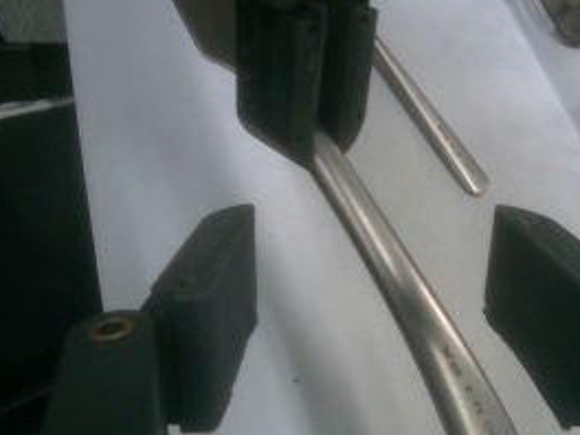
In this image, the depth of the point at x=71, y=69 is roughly 21.3 centimetres.
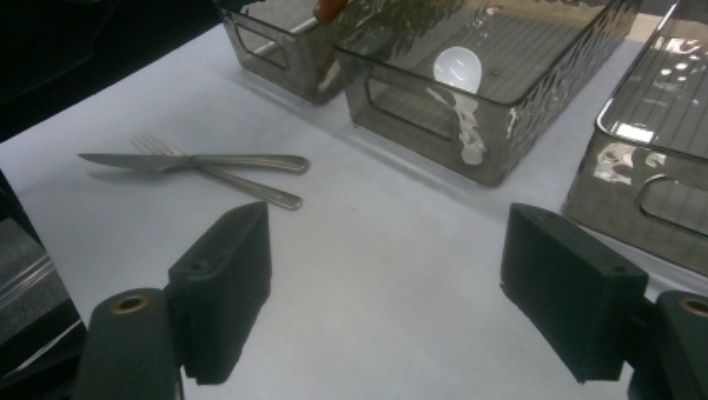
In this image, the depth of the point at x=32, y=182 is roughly 36.3 centimetres.
